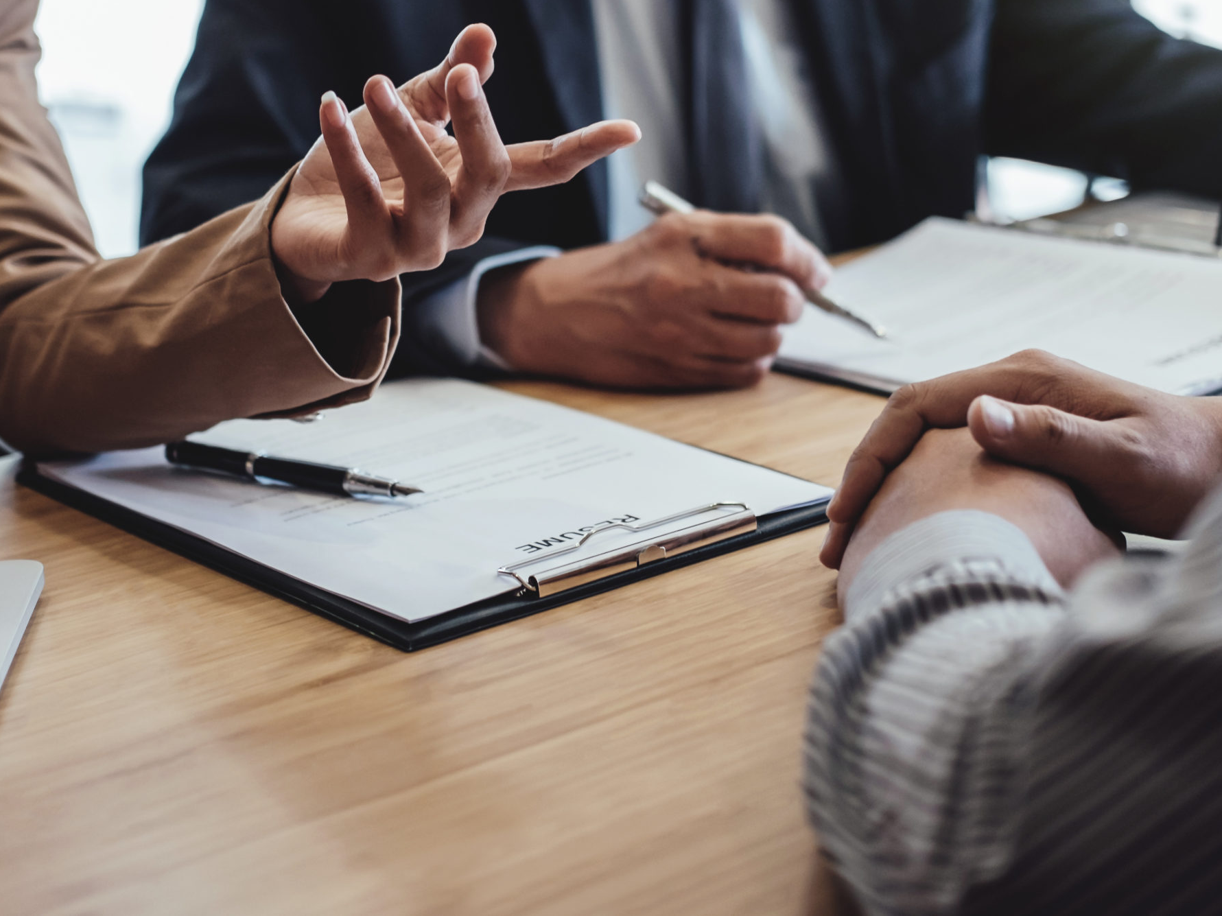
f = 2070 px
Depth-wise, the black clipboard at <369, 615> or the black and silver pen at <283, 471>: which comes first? the black clipboard
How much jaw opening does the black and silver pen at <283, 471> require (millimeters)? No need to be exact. ~11 mm
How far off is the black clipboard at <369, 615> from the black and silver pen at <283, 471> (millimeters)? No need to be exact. ~154 mm
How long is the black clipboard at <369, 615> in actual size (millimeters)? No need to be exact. ~341 mm
